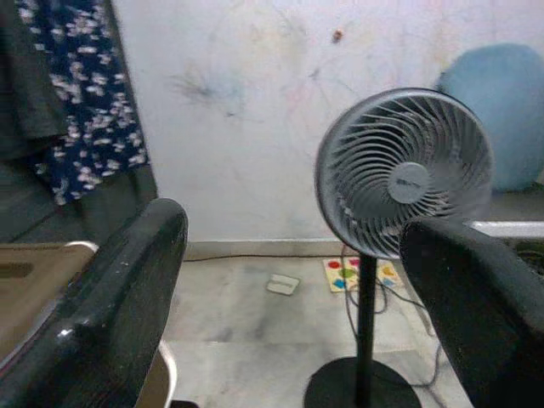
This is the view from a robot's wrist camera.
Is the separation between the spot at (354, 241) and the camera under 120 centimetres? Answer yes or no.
Yes

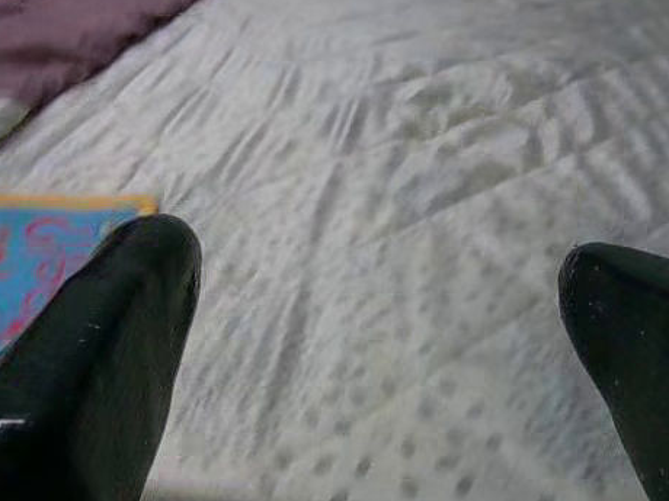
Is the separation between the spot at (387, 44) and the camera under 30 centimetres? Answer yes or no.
No

